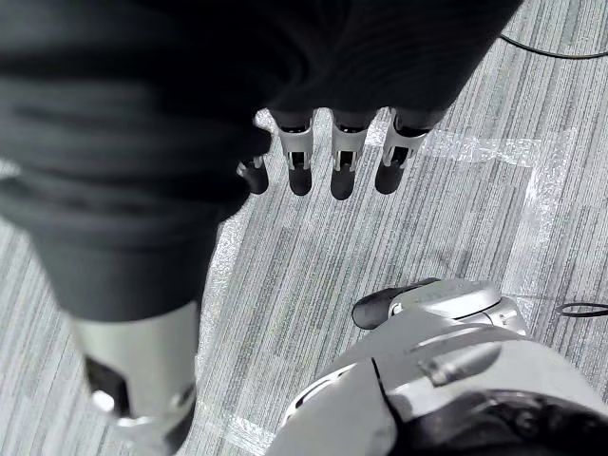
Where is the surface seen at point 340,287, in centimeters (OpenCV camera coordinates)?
(9.1, 9.9, 58.7)

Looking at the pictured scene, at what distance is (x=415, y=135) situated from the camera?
0.426 feet

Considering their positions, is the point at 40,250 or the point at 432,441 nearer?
the point at 40,250

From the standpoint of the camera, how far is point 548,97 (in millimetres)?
566

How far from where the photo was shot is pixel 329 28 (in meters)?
0.060

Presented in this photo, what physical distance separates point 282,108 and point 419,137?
72 millimetres

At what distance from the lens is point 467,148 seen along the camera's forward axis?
0.584 meters

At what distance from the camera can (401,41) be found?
65mm

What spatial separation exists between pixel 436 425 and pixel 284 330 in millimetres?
509

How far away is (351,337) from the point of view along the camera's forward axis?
1.873 feet

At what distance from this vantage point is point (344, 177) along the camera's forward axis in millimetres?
188

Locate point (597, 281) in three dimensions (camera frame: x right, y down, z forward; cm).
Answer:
(56.3, 7.9, 52.5)

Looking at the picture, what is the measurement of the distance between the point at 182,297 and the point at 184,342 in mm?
10

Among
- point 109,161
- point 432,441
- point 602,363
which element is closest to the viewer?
point 109,161

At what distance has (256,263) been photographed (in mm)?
631

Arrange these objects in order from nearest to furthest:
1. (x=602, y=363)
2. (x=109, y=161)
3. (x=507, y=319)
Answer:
(x=109, y=161) < (x=507, y=319) < (x=602, y=363)

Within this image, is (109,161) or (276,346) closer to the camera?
(109,161)

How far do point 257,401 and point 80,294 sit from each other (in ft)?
2.084

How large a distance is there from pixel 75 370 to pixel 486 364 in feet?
2.841

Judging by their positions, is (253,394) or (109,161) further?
(253,394)

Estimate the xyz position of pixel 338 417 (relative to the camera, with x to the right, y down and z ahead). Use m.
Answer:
(0.019, 0.081, 0.130)

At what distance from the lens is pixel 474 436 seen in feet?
0.349

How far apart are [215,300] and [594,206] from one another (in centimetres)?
78.4
